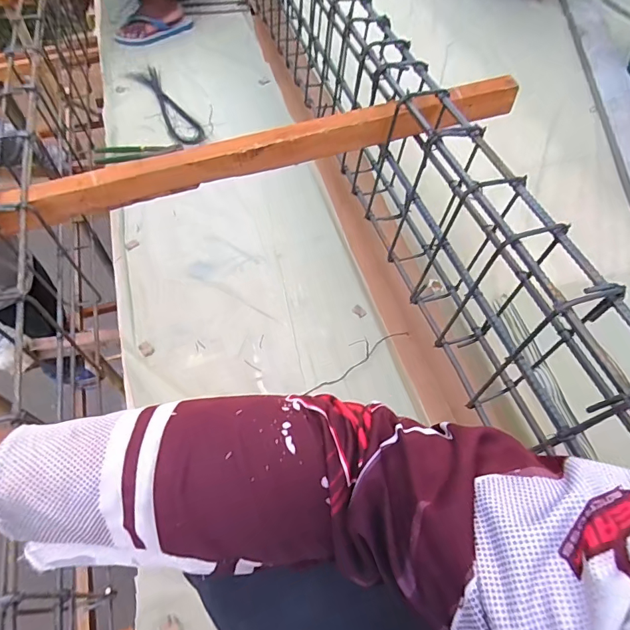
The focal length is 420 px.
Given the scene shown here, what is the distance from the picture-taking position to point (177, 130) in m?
1.186

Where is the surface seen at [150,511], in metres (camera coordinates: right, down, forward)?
(-0.084, 0.100, 0.212)

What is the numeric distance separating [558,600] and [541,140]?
4.426 ft

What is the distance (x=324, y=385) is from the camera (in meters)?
0.789

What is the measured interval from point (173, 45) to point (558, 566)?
5.897 feet

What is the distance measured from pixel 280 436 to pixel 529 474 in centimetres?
12.6

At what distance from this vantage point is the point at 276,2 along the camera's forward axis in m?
1.296

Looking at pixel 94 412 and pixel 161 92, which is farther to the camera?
pixel 161 92

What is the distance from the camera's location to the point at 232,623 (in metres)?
0.285

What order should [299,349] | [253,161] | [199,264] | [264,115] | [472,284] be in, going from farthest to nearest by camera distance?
[264,115] > [199,264] > [299,349] > [253,161] > [472,284]

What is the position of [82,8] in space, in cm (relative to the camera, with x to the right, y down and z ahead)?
(-100.3, -132.4, 179.6)

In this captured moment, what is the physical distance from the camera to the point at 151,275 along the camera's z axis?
898mm

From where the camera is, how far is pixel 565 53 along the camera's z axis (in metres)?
1.529

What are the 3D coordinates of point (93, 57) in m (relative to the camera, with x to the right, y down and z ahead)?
(-0.873, -1.014, 1.638)

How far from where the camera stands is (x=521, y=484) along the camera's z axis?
0.192m

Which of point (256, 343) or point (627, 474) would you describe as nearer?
point (627, 474)

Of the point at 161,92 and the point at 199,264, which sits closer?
the point at 199,264

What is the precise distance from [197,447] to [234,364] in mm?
584

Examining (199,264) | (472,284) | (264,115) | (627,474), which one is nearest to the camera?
(627,474)

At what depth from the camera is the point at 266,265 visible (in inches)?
36.45

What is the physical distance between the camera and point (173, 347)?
81.0 cm

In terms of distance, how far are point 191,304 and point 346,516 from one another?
71.7 centimetres

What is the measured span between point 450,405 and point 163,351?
0.646m
